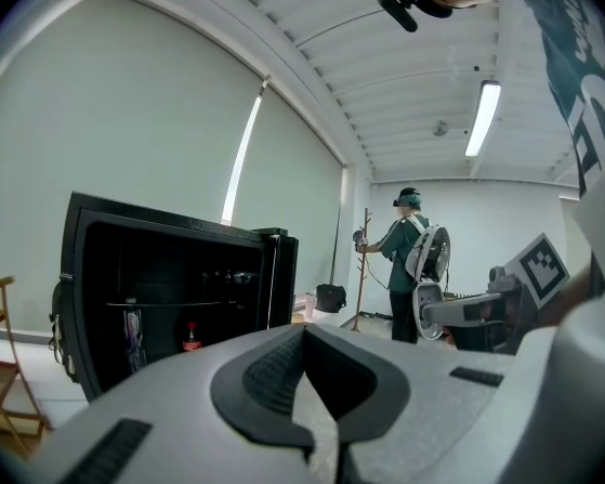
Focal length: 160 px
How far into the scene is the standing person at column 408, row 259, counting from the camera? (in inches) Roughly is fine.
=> It's 46 in away.
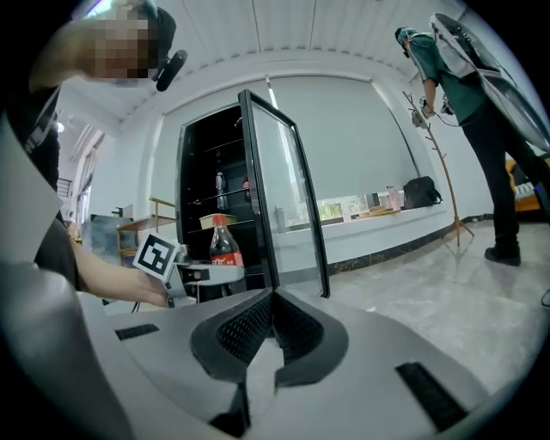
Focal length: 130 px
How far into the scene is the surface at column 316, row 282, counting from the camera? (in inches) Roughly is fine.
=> It's 23 in away.
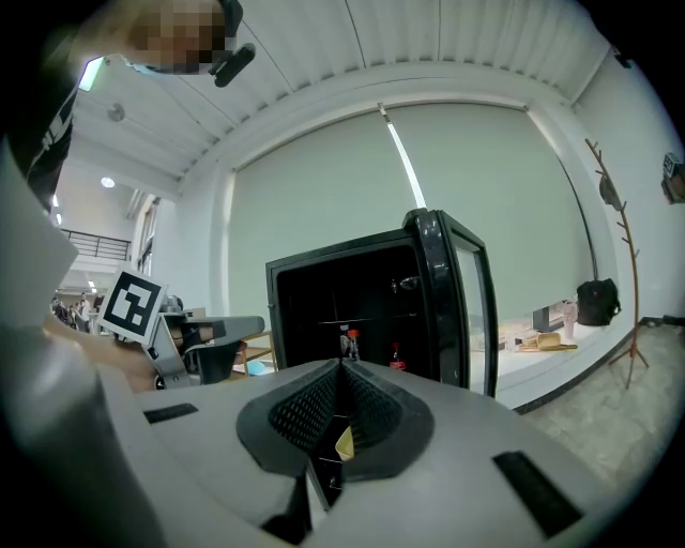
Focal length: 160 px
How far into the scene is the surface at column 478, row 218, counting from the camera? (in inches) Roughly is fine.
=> It's 33 in away.
